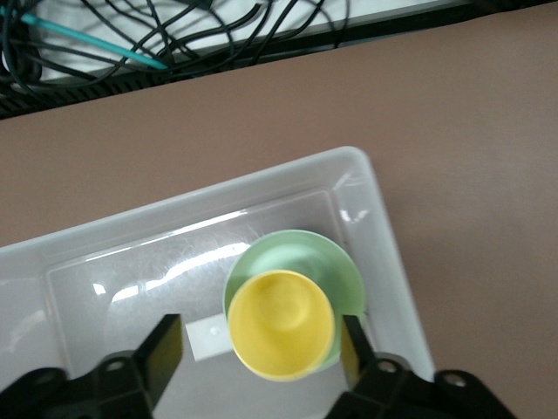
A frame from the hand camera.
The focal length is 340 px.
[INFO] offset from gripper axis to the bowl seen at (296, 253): Right: 2.5 centimeters and up: 0.8 centimeters.
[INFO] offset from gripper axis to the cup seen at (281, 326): Right: 1.0 centimeters and down: 4.8 centimeters.
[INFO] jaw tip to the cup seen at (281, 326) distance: 13.6 centimeters.
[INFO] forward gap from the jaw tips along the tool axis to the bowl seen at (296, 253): 16.8 centimeters.
